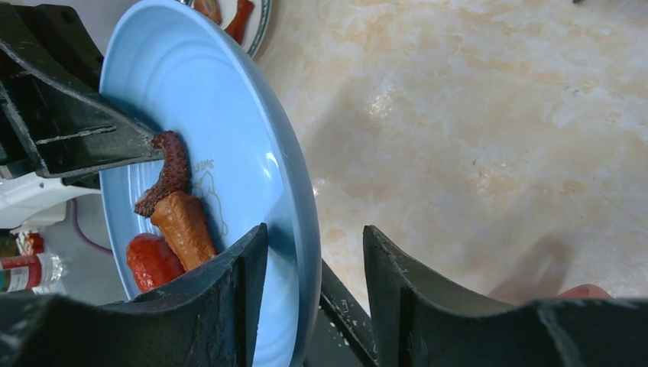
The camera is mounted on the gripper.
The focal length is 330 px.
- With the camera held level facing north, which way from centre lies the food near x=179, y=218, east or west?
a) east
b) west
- b
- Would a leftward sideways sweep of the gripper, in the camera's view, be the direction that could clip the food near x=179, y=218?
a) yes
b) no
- a
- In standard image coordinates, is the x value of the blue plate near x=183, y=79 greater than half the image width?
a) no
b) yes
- a
